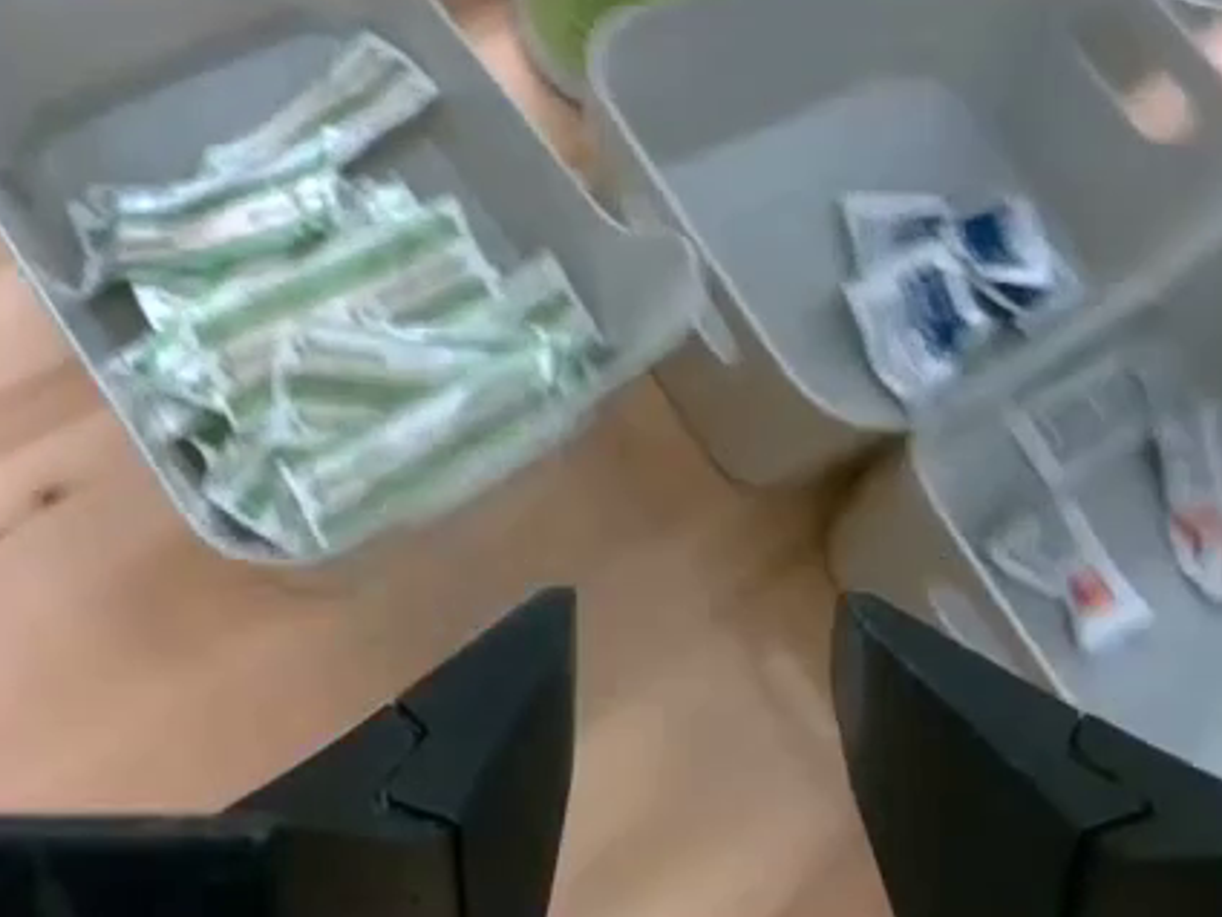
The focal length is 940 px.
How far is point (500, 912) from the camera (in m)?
0.07
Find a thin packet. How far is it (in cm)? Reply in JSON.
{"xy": [1050, 555], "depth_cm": 31.2}
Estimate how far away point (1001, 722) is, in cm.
7.3
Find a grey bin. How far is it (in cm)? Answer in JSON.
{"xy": [82, 76], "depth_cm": 28.6}
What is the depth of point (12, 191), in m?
0.28
